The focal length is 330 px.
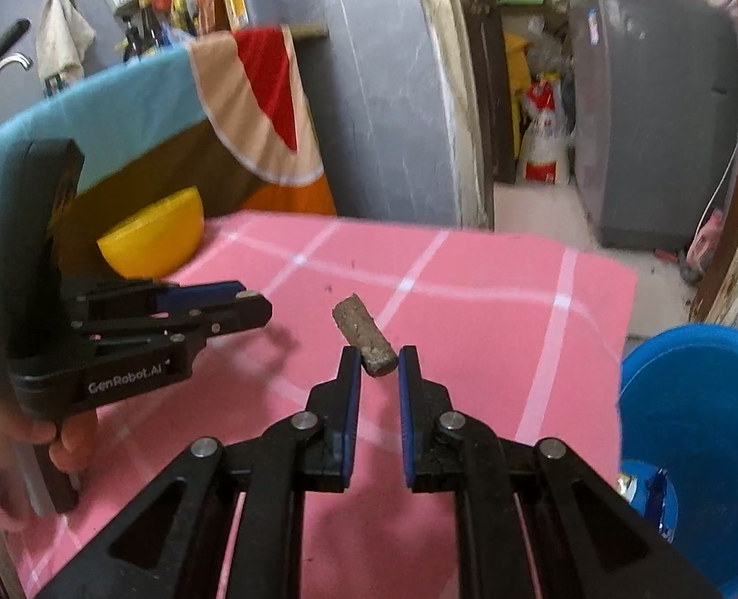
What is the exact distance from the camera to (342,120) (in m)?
0.612

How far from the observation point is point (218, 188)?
0.423m

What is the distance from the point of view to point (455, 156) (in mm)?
576

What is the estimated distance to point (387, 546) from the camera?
100mm

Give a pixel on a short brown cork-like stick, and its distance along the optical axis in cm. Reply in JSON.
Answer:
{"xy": [363, 335], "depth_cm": 13.0}

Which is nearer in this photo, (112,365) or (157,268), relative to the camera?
(112,365)

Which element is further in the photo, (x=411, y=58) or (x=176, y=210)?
(x=411, y=58)

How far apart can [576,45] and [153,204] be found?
1.323 meters

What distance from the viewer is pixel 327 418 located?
0.280 feet

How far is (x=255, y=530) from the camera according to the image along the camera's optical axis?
0.047m

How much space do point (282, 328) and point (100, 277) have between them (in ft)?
0.960

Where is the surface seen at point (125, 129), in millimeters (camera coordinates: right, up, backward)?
(-285, 189, -260)

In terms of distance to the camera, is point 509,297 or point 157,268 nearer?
point 509,297

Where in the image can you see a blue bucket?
(712, 449)

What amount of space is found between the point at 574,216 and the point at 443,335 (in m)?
1.189

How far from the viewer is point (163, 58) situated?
0.249m

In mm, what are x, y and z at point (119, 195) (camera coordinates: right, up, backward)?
(-306, 120, -296)

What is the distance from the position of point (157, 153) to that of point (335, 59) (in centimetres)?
40.5

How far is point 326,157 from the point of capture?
69.2 cm
